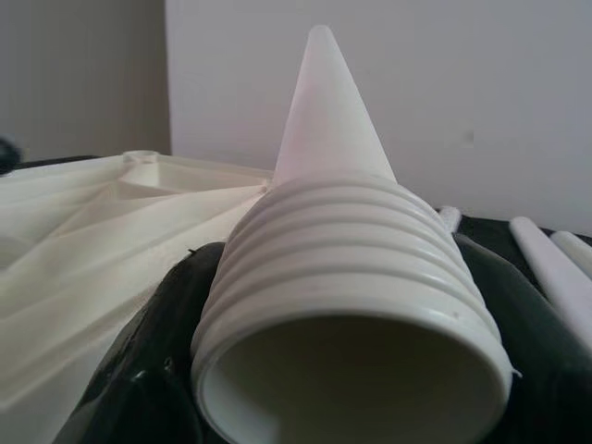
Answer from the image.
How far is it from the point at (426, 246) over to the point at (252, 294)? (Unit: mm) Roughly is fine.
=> 28 millimeters.
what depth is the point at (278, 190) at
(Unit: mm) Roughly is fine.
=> 67 millimeters.
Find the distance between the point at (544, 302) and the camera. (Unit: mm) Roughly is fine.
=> 62 millimeters.
